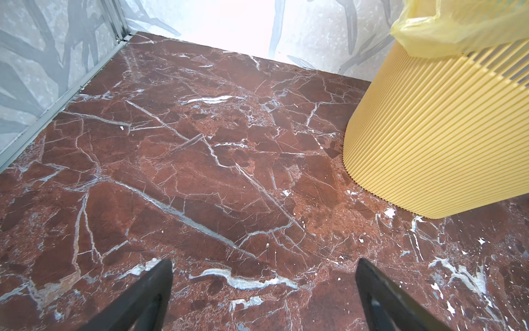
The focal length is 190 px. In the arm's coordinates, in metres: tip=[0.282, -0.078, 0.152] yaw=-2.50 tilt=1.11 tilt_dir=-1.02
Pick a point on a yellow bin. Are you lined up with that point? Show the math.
Yellow bin: pixel (436, 144)
Where the gripper would land, going straight down: (238, 293)
Gap right in the image ≈ 0.191 m
Gap up in the image ≈ 0.117 m
Image right, in the arm's axes = (cos(yaw), sin(yaw)) = (cos(-2.50), sin(-2.50)) = (-0.801, -0.598)
Image up, in the arm's axes = (-sin(yaw), cos(yaw)) = (0.598, -0.801)
Move = gap right × image right + gap up × image up = 0.191 × (-0.801, -0.598) + 0.117 × (0.598, -0.801) = (-0.083, -0.208) m
Target = tip + move = (0.282, -0.078) + (-0.083, -0.208) = (0.199, -0.286) m
Distance to move = √((-0.083)² + (-0.208)²) = 0.224 m
Lined up (within 0.02 m)? 0.224 ≥ 0.02, so no
